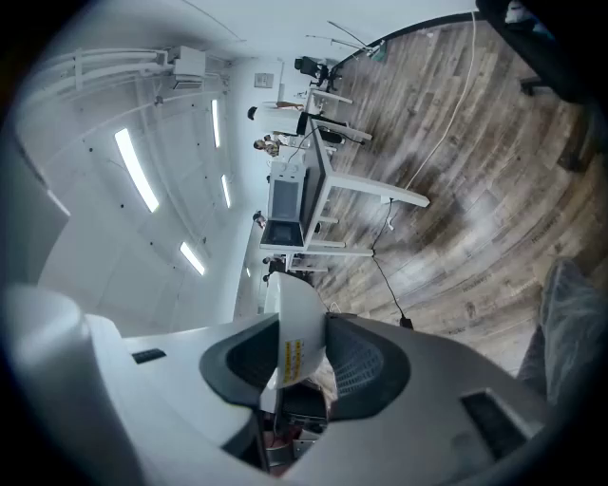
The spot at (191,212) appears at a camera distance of 3.3 m.
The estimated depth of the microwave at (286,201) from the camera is 1.0 m.
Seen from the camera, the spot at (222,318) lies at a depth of 3.3 m.
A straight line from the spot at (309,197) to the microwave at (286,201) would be 0.3 m long.
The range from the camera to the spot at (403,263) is 1.0 m.
